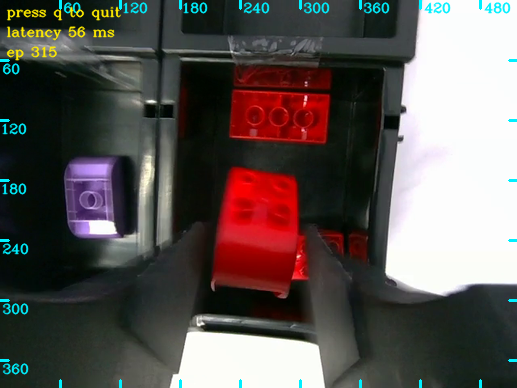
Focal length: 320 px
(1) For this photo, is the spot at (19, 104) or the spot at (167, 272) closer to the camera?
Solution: The spot at (167, 272).
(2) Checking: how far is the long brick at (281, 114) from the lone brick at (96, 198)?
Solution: About 14.3 centimetres.
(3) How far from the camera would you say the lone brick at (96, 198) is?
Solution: About 22.6 centimetres.
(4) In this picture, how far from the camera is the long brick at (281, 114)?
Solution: About 20.4 centimetres.
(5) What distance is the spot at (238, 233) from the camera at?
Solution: About 12.9 centimetres.
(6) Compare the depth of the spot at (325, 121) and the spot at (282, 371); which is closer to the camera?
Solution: The spot at (325, 121).
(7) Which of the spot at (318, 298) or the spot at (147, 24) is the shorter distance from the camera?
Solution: The spot at (318, 298).
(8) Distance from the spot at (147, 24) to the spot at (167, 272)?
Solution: About 11.9 centimetres.
